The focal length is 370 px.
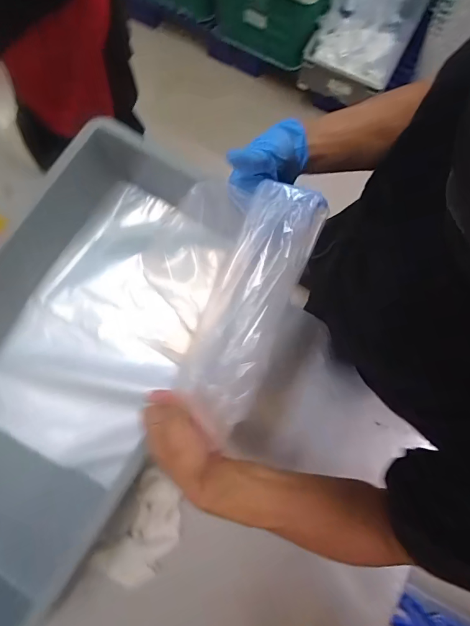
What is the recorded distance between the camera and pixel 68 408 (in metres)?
0.594

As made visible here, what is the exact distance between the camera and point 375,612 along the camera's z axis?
0.655 metres

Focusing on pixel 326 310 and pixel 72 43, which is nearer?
pixel 326 310

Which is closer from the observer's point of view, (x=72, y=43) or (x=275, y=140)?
(x=275, y=140)

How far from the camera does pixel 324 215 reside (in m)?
0.346

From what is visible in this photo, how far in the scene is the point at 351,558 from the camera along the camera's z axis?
1.217 ft

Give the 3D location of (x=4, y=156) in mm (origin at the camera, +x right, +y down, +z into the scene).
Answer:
(-567, -385, 916)

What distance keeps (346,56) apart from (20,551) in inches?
72.90

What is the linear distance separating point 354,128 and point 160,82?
185.8 cm

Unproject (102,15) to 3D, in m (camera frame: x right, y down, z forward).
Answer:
(-0.260, -0.583, 0.730)

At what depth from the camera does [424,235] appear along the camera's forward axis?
577mm

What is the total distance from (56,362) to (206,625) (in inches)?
20.43

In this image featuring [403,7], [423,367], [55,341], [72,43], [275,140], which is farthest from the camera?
[403,7]

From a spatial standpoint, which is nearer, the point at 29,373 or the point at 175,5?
the point at 29,373

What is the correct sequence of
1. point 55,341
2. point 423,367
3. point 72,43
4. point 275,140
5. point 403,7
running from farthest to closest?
1. point 403,7
2. point 72,43
3. point 55,341
4. point 423,367
5. point 275,140

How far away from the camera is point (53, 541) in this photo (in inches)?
25.13

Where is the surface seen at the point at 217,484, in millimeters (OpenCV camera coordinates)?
(-17, 170, 367)

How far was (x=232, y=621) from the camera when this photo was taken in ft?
2.164

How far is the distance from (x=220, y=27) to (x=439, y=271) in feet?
5.105

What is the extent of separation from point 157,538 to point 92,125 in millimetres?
615

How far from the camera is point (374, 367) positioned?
56.7cm

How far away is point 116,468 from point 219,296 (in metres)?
0.370

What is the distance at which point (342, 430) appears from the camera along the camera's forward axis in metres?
0.622
